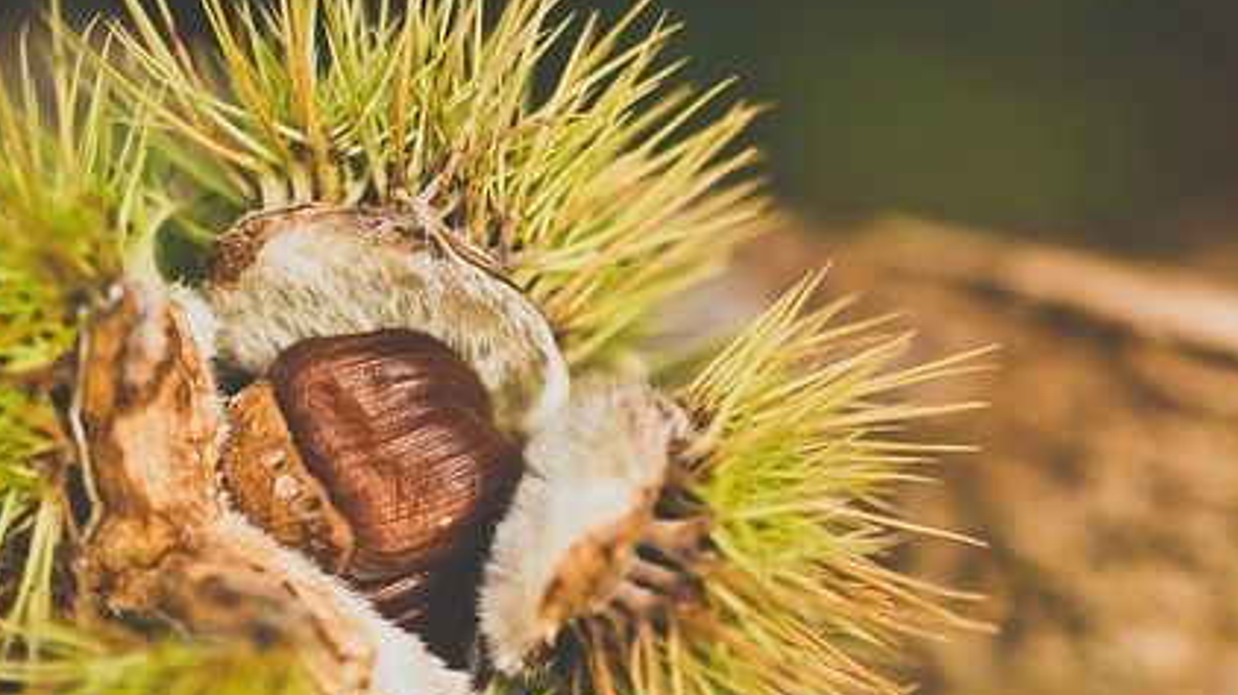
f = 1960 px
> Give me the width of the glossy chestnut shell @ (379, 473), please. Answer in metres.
0.026 metres
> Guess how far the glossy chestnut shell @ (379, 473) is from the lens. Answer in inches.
5.8 inches
